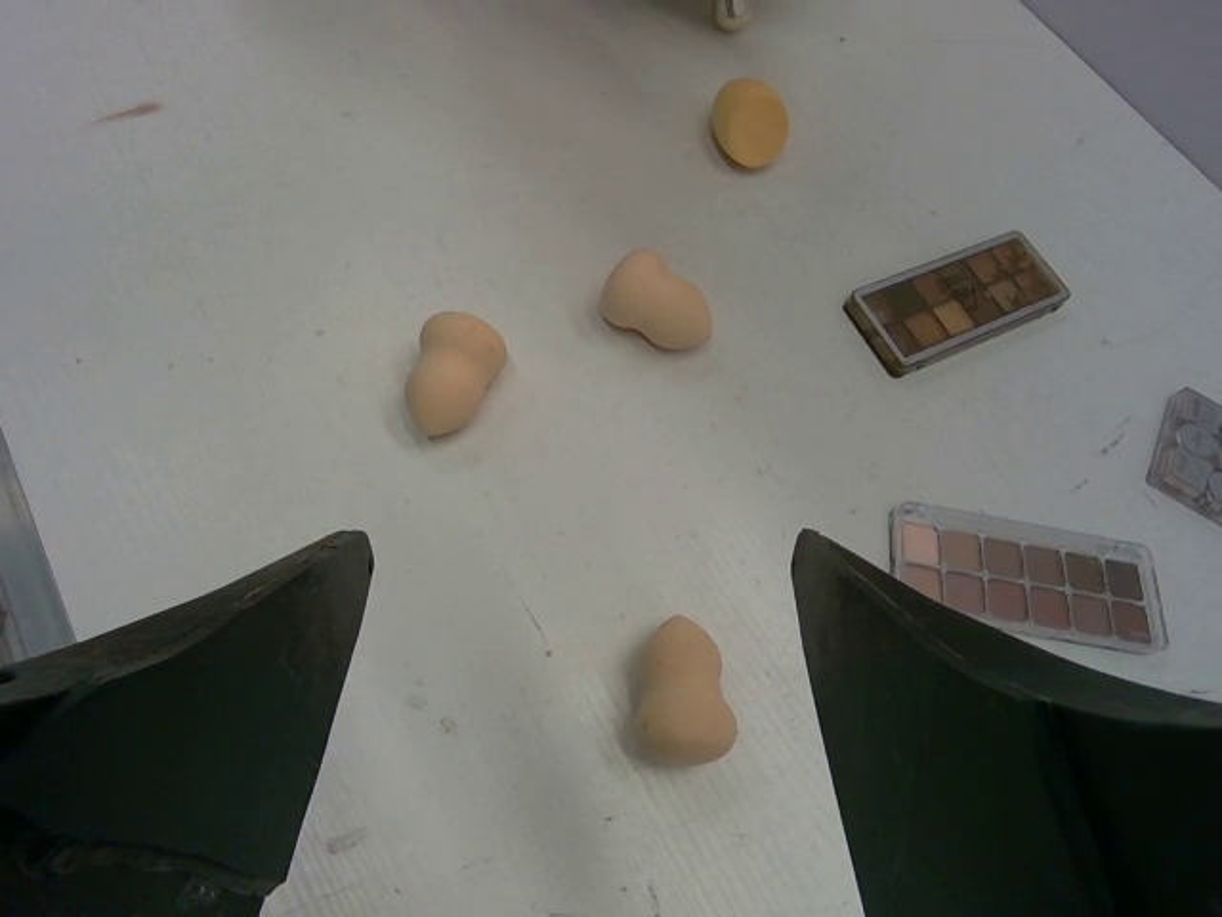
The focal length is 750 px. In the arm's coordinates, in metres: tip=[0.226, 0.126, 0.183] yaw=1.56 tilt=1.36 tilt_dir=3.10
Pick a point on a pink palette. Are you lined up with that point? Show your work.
Pink palette: pixel (1028, 577)
Going straight down, the gripper lands at: (524, 700)
Error right in the picture ≈ 0.232 m
Error up in the picture ≈ 0.063 m
Picture right, in the arm's axes = (cos(yaw), sin(yaw)) = (cos(1.56), sin(1.56)) = (0.011, 1.000)
Picture up, in the arm's axes = (-sin(yaw), cos(yaw)) = (-1.000, 0.011)
Move = error right × picture right + error up × picture up = 0.232 × (0.011, 1.000) + 0.063 × (-1.000, 0.011) = (-0.060, 0.233) m
Goal = tip + move = (0.226, 0.126) + (-0.060, 0.233) = (0.166, 0.359) m
Distance to move = √((-0.060)² + 0.233²) = 0.241 m
Lined up (within 0.02 m)? 0.241 ≥ 0.02, so no
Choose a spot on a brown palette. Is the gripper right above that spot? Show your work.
Brown palette: pixel (955, 300)
Going straight down, the gripper lands at: (524, 700)
Error right in the picture ≈ 0.223 m
Error up in the picture ≈ 0.219 m
Picture right, in the arm's axes = (cos(yaw), sin(yaw)) = (cos(1.56), sin(1.56)) = (0.011, 1.000)
Picture up, in the arm's axes = (-sin(yaw), cos(yaw)) = (-1.000, 0.011)
Move = error right × picture right + error up × picture up = 0.223 × (0.011, 1.000) + 0.219 × (-1.000, 0.011) = (-0.217, 0.225) m
Goal = tip + move = (0.226, 0.126) + (-0.217, 0.225) = (0.009, 0.351) m
Distance to move = √((-0.217)² + 0.225²) = 0.313 m
Lined up (within 0.02 m)? 0.313 ≥ 0.02, so no
